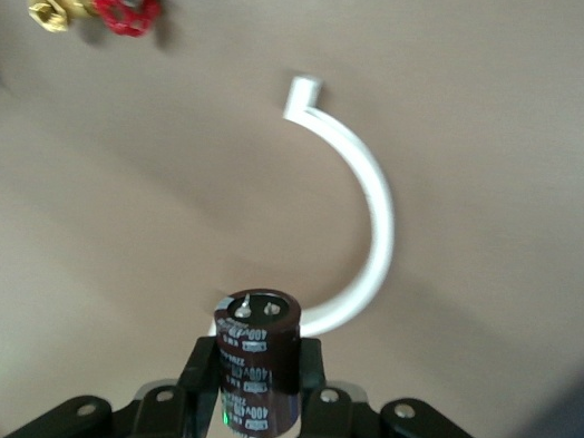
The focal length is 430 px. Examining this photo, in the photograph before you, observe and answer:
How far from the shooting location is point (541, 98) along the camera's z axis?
24.2 centimetres

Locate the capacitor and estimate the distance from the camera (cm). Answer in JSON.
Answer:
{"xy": [258, 363], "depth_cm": 14.0}

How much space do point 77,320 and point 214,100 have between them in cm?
24.3

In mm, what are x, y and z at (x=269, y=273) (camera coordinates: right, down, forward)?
(-17, 40, 321)

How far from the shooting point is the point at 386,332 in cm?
31.3

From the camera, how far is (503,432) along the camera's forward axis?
31.4 centimetres

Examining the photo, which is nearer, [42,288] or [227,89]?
[227,89]

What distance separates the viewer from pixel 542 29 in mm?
232

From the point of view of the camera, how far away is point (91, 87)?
311 mm

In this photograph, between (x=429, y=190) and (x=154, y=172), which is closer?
(x=429, y=190)

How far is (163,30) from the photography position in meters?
0.284

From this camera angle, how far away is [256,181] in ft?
0.987

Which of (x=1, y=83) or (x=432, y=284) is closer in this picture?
(x=432, y=284)

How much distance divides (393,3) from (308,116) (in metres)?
0.079

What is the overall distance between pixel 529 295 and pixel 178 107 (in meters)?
0.265

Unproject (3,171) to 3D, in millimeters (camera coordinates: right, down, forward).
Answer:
(-243, -40, 356)

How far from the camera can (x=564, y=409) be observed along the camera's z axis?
0.297m

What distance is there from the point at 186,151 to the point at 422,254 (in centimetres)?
17.8
